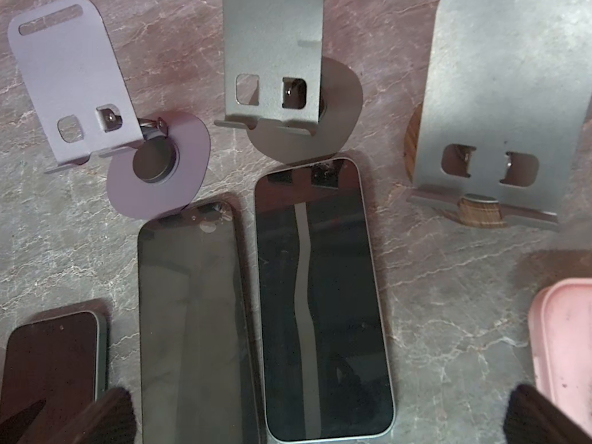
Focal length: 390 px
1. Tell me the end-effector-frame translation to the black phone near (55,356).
0.162 m left / 0.112 m down / 0.115 m forward
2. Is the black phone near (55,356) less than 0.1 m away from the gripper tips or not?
nope
